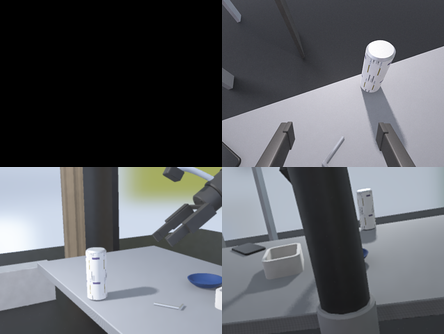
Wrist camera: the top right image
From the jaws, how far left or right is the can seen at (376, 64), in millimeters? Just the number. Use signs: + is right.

76

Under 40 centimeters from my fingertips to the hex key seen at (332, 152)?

Yes.

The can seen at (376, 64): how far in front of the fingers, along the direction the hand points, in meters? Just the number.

0.123

